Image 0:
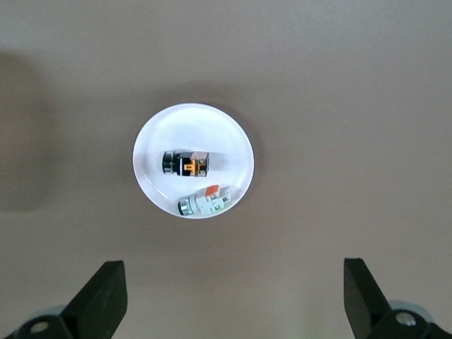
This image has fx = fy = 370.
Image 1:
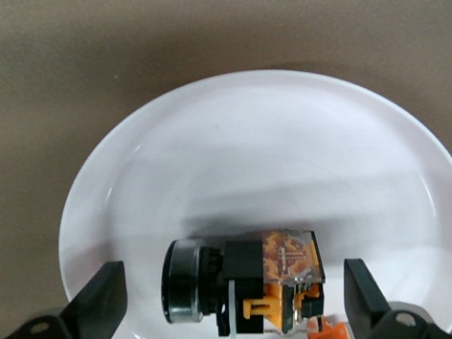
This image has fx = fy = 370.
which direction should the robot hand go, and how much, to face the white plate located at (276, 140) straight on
Right by 1.8 cm, up by 5.6 cm
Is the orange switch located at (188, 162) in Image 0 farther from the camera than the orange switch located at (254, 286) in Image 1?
Yes
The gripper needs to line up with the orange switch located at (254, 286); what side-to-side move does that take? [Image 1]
Right by 0.9 cm
